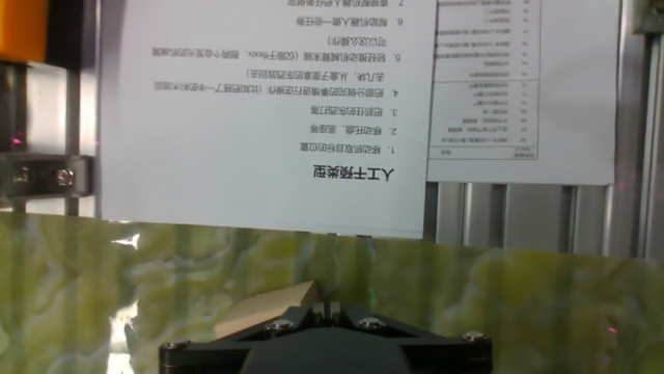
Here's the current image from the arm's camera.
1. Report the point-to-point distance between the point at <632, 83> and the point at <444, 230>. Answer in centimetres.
13.5 cm
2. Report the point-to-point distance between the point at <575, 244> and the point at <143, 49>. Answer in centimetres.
29.4 cm
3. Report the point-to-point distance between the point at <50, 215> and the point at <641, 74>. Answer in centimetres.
38.2 cm
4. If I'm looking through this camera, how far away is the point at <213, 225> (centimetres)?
30.5 cm
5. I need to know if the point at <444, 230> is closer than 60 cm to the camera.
yes
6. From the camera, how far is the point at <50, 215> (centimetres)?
32.0 cm
